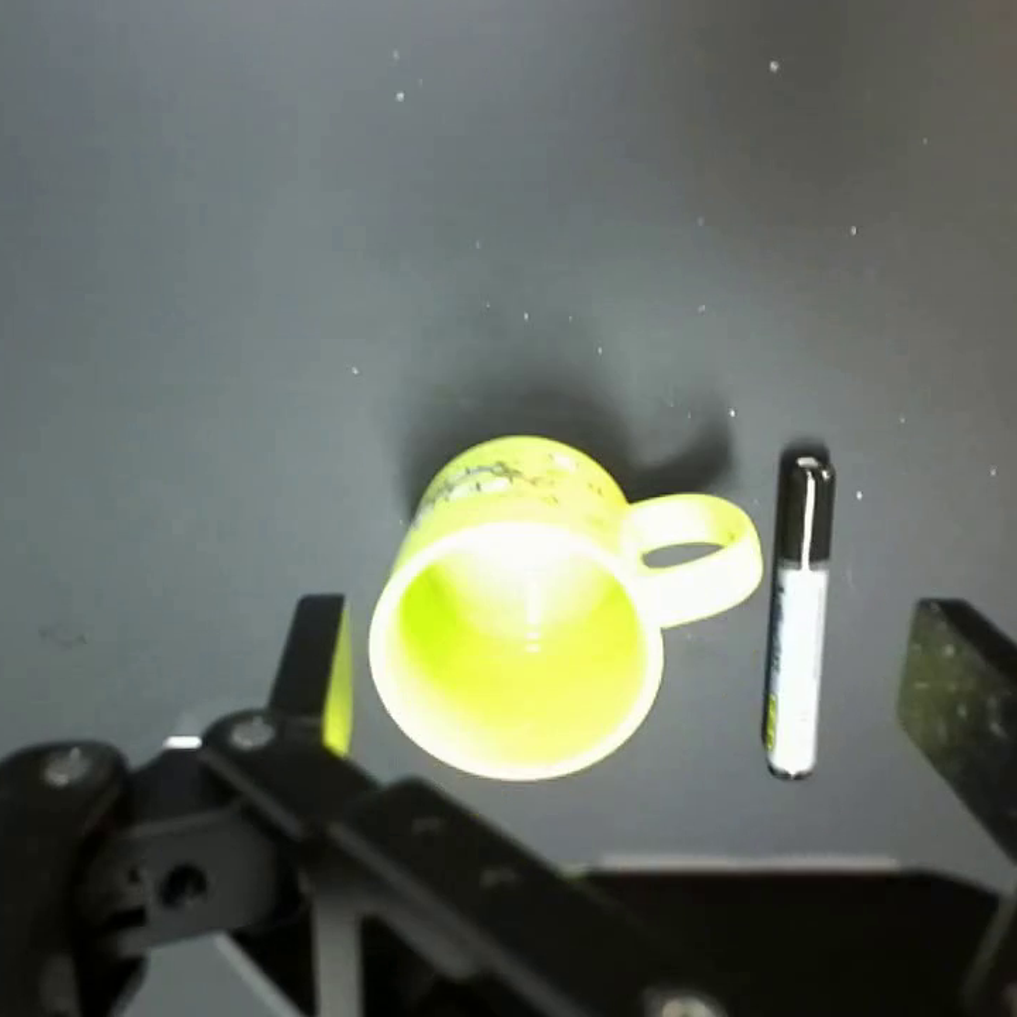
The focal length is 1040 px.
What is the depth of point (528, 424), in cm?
38.2
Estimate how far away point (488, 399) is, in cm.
38.0
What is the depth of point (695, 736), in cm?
42.0
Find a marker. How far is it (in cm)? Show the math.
Location: (797, 651)
Edges: (787, 779), (809, 443)
Size in pixels = √((809 - 787)² + (779 - 443)²) = 337 px
True size ≈ 13.1 cm
Depth = focal length × true size / size in pixels = 1040 × 13.1 / 337 = 40.4 cm
